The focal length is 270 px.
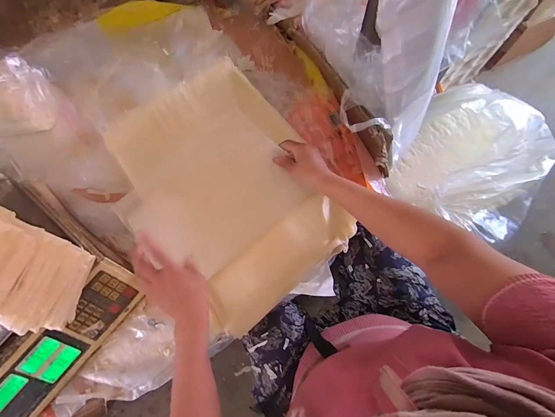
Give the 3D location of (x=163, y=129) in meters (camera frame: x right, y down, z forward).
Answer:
(-0.249, -0.173, 0.593)

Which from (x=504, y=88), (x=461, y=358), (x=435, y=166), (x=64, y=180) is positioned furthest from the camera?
(x=504, y=88)

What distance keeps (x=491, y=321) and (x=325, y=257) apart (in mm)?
263

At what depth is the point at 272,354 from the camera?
533 mm

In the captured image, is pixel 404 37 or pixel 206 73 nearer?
pixel 404 37

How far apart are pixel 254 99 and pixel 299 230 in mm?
304

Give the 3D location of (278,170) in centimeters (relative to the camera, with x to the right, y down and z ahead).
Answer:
(0.2, -7.3, 52.4)

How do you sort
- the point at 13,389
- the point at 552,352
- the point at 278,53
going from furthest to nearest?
the point at 278,53
the point at 13,389
the point at 552,352

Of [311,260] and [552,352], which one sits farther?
[311,260]

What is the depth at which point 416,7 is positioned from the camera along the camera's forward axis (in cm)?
35.8

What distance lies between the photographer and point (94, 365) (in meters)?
0.48

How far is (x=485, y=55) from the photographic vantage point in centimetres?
115.1

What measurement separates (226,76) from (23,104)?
0.44 metres

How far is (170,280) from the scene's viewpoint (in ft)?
1.32

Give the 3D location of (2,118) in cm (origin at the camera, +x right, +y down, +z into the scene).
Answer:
(-59.5, -19.5, 58.8)

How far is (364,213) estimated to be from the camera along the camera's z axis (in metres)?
0.43

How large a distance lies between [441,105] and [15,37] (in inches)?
50.71

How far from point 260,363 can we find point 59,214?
1.544ft

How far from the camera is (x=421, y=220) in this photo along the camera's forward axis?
0.38 metres

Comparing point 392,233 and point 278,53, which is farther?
point 278,53

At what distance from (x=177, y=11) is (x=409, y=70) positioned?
25.25 inches

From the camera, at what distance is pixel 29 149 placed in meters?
0.61

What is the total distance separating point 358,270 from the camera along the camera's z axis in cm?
58.8
